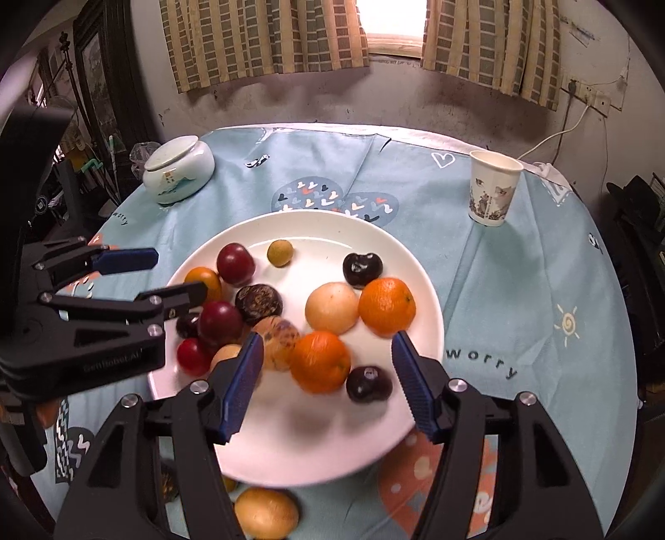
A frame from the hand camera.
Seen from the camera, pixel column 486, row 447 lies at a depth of 136 mm.
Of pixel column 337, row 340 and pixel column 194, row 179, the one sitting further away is pixel column 194, row 179.
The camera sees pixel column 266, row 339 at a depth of 176 mm.
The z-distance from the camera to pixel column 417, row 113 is 768 mm.
